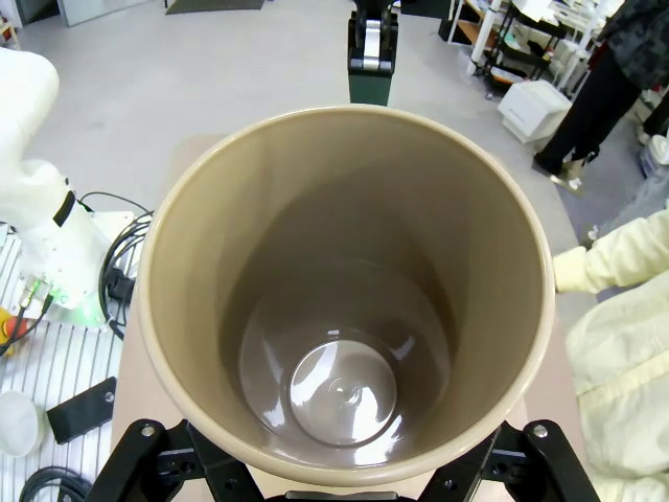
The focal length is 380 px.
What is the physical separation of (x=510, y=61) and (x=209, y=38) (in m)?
2.142

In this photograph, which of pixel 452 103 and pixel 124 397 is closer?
pixel 124 397

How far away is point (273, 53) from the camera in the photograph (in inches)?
89.87

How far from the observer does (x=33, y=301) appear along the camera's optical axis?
1.642 feet

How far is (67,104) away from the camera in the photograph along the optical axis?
6.263 ft

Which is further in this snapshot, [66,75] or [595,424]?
[66,75]

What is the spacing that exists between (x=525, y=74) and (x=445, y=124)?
32.14 inches

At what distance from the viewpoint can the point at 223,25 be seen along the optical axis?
98.15 inches

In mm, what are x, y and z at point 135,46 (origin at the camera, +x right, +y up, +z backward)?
(-1563, 1637, -2301)

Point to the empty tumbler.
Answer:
(345, 294)

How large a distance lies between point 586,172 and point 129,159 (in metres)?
2.734

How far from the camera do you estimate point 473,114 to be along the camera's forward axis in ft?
7.168

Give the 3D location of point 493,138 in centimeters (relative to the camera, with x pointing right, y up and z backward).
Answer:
(93.6, 73.0, -208.5)

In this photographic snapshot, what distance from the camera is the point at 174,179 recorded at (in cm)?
54.1

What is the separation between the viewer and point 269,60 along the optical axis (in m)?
2.234

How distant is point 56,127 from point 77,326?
202.5 centimetres

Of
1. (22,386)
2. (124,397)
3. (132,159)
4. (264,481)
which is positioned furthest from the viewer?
(132,159)

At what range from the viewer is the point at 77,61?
219.9cm
